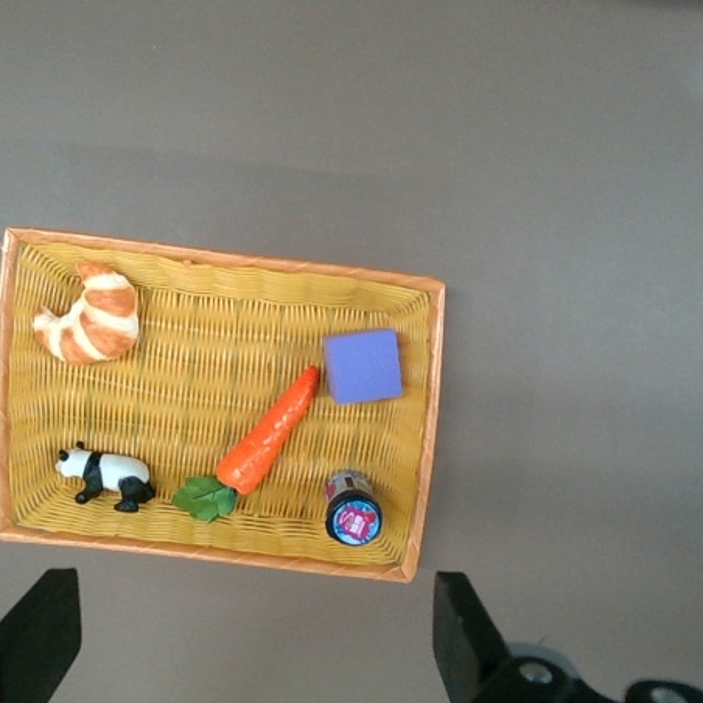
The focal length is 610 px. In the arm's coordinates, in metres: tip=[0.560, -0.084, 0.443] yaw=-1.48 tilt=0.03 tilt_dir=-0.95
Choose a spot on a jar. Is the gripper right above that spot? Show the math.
Jar: at (355, 510)
Where the gripper would land: (272, 415)
Gap right in the image: about 0.072 m
Gap up in the image: about -0.079 m
Image right, in the arm's axes = (cos(yaw), sin(yaw)) = (cos(-1.48), sin(-1.48)) = (0.091, -0.996)
Image up, in the arm's axes = (-sin(yaw), cos(yaw)) = (0.996, 0.091)
Move = gap right * image right + gap up * image up = 0.072 * (0.091, -0.996) + (-0.079) * (0.996, 0.091) = (-0.072, -0.079) m
Goal = tip + move = (0.560, -0.084) + (-0.072, -0.079) = (0.488, -0.163) m
Length of the move = sqrt((-0.072)^2 + (-0.079)^2) = 0.107 m
Lined up (within 0.02 m)? 0.107 >= 0.02, so no
